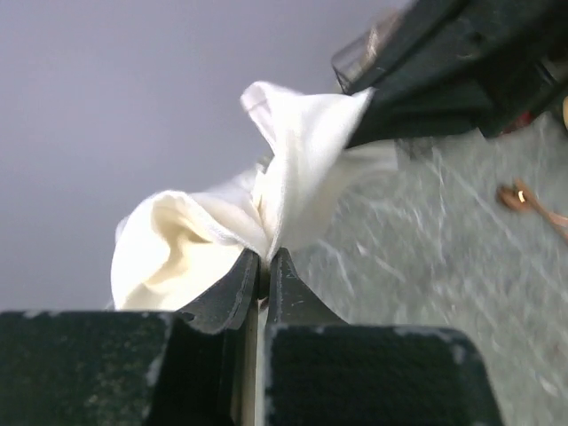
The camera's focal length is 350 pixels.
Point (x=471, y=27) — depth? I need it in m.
0.128 m.
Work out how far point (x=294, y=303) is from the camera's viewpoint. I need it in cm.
8.6 cm.
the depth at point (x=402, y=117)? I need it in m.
0.165 m.
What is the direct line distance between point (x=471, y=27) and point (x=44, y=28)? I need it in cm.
40.4 cm.
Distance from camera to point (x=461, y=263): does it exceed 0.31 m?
Yes.
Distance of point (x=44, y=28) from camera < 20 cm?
No.
